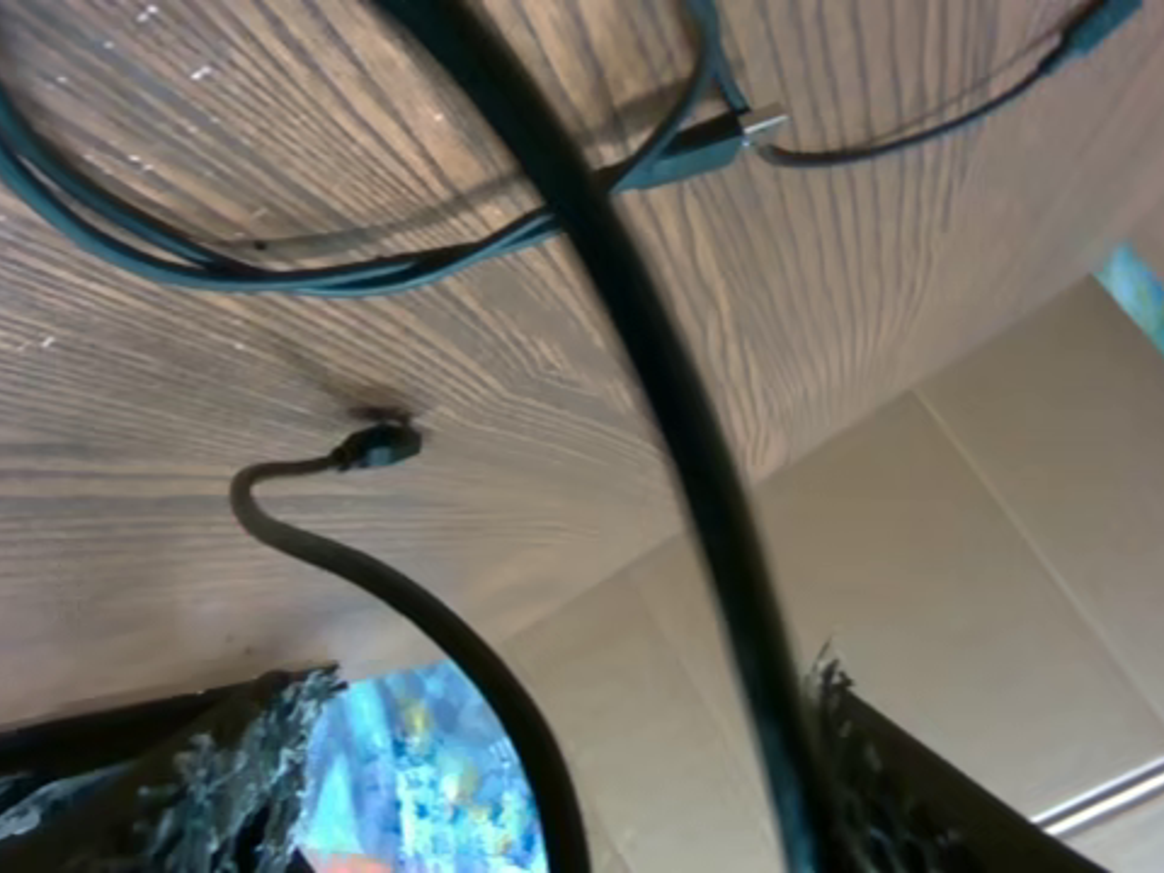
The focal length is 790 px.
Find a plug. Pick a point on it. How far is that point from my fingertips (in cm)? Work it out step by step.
Where the fingertips would meet: at (555, 717), depth ≈ 9.5 cm
Plug: at (384, 444), depth ≈ 27.8 cm
Ahead = object depth − fingertip depth = 27.8 − 9.5 = 18.3 cm
Right of the fingertips ≈ -6.2 cm
Down from the fingertips ≈ -3.1 cm
Total distance = √(ahead² + right² + down²) = √(18.3² + (-6.2)² + (-3.1)²) = 19.6 cm
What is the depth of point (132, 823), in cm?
5.9
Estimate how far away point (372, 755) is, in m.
1.044
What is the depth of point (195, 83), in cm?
12.8
